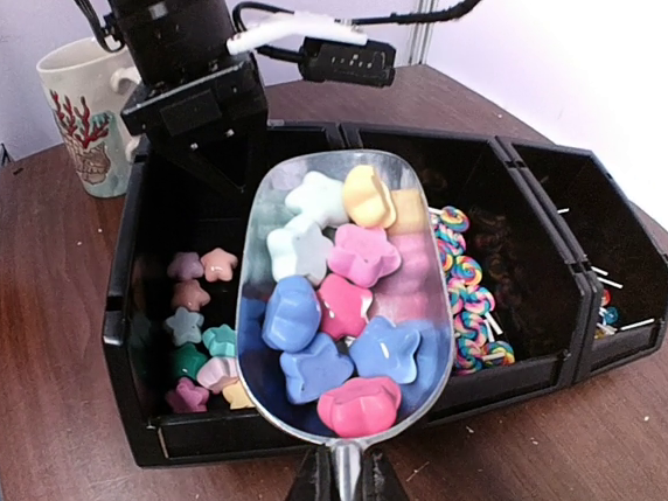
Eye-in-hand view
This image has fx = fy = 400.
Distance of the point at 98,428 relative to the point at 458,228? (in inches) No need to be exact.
roughly 11 inches

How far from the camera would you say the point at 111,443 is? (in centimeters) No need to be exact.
19 centimeters or so.

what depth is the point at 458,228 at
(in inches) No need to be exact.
Roughly 11 inches.

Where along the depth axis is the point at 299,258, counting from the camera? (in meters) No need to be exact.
I'd say 0.12 meters.

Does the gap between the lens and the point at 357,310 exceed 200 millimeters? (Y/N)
N

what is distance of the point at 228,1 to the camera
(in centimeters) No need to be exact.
The point at 228,1 sits about 46 centimeters away.

